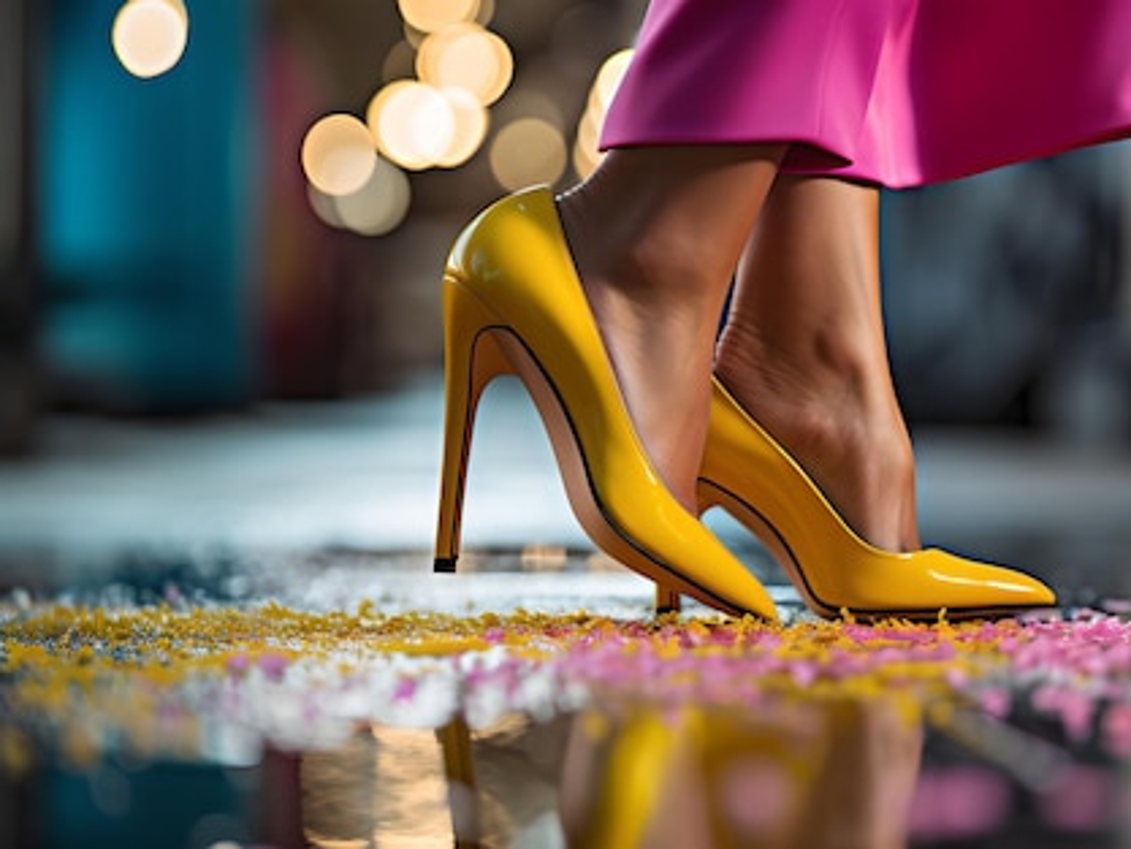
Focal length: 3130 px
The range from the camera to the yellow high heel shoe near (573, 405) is 142 cm.
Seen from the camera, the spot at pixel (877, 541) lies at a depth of 152 cm.
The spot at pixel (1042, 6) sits 158 cm from the camera.
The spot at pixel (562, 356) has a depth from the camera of 143 cm.
